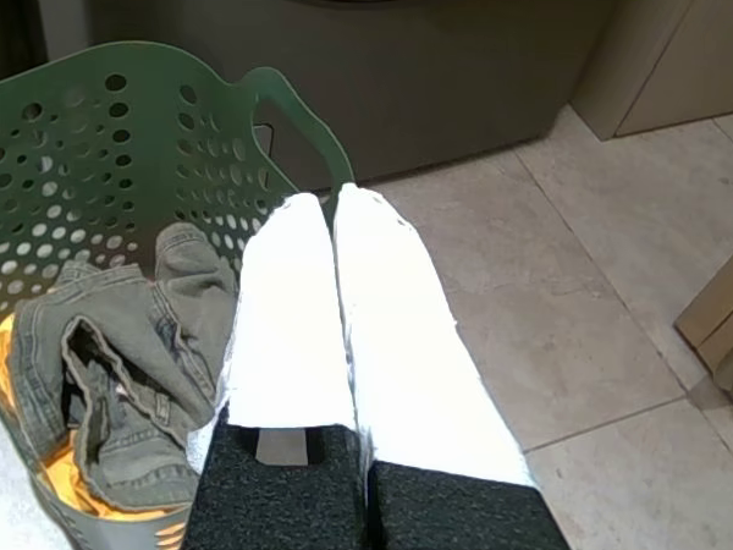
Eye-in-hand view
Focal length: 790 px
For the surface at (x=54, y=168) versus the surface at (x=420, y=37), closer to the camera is the surface at (x=54, y=168).
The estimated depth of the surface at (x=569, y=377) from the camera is 37.2 inches.
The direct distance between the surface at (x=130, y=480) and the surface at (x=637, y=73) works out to 32.3 inches.
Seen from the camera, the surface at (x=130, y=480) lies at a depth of 26.2 inches.
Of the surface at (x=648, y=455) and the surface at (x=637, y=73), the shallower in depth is the surface at (x=648, y=455).
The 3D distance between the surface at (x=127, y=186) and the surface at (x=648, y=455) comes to 24.7 inches.
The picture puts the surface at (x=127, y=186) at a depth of 30.8 inches.
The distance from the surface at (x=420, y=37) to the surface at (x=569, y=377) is 16.5 inches.
